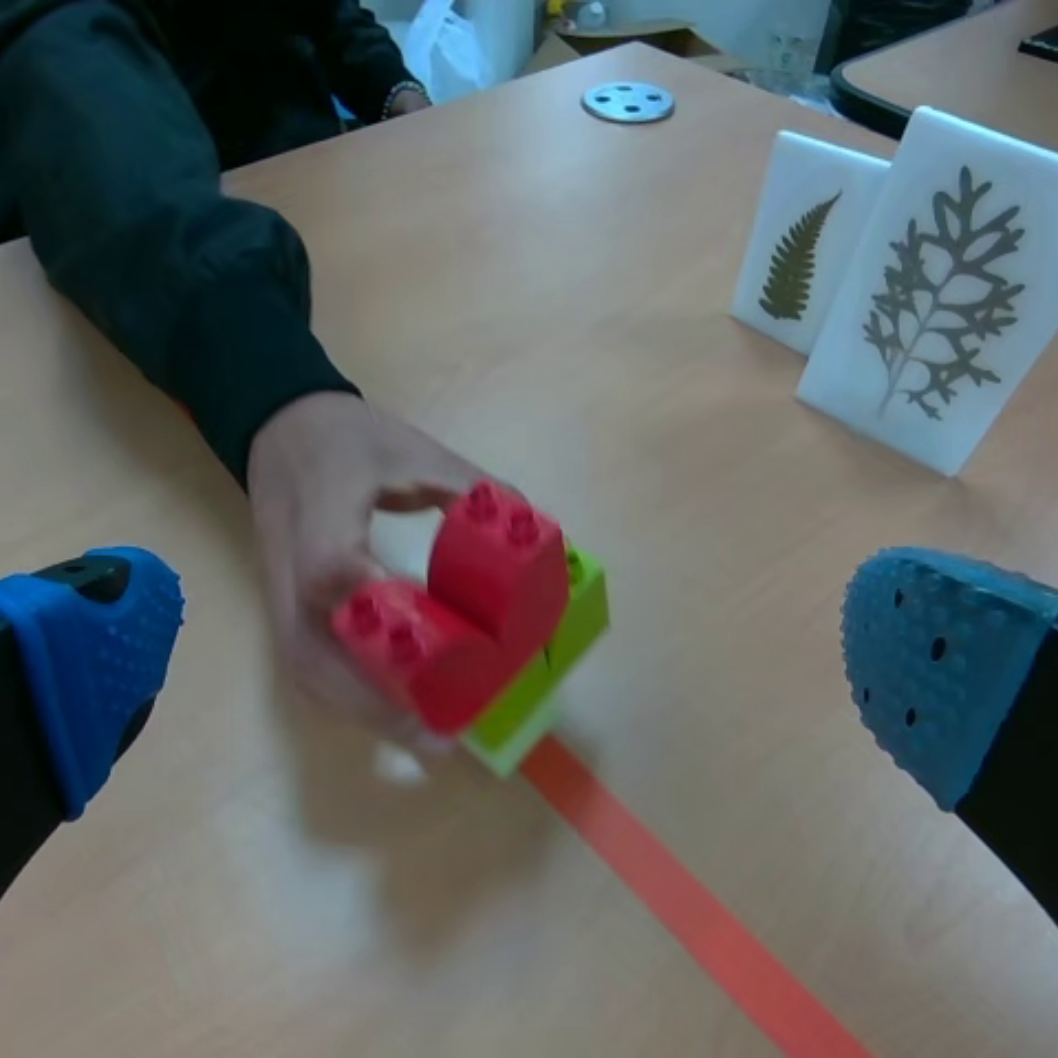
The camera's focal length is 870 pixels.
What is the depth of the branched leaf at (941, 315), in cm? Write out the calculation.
True size ≈ 10.1 cm
Edges: (917, 407), (976, 183)
Size in the image = sqrt((976 - 917)^2 + (407 - 183)^2) = 232 px
Distance = focal length * true size / size in the image = 870 * 10.1 / 232 = 37.9 cm
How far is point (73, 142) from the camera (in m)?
0.41
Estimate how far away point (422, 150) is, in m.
0.61
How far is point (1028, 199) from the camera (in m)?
0.33
